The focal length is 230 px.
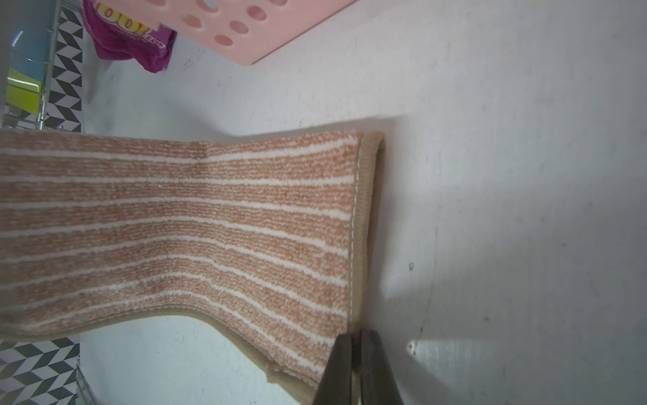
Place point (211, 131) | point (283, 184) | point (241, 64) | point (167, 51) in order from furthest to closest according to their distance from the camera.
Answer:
point (167, 51) > point (211, 131) > point (241, 64) > point (283, 184)

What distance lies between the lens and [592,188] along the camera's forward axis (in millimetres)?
60

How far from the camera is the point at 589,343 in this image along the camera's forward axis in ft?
0.198

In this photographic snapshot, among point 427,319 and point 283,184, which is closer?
point 427,319

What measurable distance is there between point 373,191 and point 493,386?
0.072 meters

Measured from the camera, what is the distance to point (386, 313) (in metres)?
0.092

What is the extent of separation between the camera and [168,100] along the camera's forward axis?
0.218 metres

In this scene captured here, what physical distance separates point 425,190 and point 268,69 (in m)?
0.110

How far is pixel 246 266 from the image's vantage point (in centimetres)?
13.0

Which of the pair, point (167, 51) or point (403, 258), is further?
point (167, 51)

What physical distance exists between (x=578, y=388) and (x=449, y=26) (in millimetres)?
110

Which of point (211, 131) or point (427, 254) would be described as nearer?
point (427, 254)

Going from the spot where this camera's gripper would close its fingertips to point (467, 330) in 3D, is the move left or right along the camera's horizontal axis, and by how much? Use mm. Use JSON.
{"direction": "right", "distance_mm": 42}

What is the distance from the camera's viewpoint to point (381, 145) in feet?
0.292

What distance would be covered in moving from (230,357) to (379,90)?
171 millimetres

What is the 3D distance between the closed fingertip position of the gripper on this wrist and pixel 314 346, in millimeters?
16

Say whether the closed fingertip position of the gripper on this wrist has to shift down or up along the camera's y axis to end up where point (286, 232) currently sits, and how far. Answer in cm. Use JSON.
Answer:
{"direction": "up", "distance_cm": 3.9}

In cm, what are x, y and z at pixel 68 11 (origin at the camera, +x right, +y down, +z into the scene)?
(-55.3, -38.4, 47.9)

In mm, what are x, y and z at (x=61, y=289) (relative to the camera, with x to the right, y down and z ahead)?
(-154, 44, 130)

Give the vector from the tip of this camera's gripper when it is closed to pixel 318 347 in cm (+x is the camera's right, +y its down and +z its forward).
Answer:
(-1.0, 0.7, 0.6)

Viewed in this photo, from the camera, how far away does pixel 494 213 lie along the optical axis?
72mm

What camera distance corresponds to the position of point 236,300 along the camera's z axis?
0.447 feet

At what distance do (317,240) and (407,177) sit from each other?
4.6 cm

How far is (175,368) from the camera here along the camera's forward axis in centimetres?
19.9

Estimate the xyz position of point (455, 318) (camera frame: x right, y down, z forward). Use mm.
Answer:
(44, 36, 79)

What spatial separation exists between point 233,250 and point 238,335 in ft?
0.158

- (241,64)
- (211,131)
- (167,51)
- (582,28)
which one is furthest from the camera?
(167,51)
